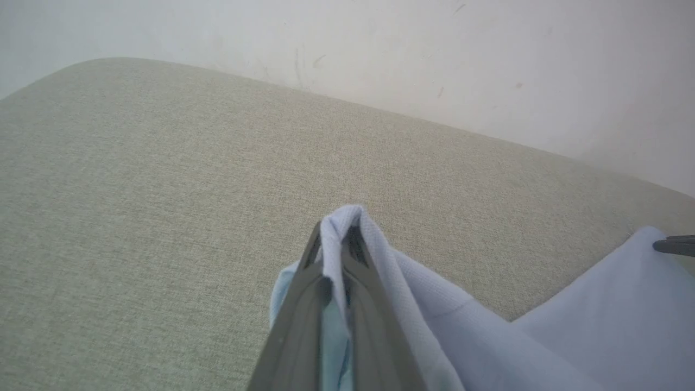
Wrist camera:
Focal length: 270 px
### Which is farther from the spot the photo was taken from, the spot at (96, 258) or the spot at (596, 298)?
spot at (596, 298)

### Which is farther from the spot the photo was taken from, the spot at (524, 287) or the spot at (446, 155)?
spot at (446, 155)

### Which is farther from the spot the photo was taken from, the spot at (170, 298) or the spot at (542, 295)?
spot at (542, 295)

